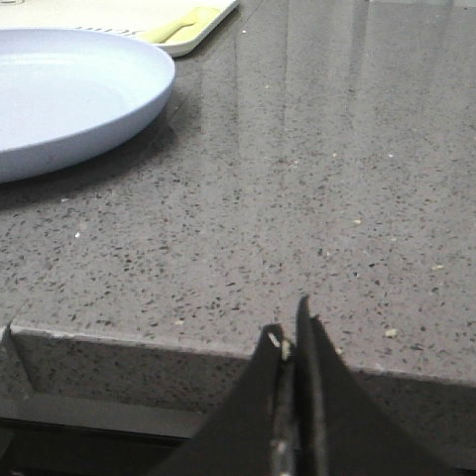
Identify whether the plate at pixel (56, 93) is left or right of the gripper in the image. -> left
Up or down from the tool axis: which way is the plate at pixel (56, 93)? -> up
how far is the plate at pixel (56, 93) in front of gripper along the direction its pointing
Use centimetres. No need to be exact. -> 27 centimetres
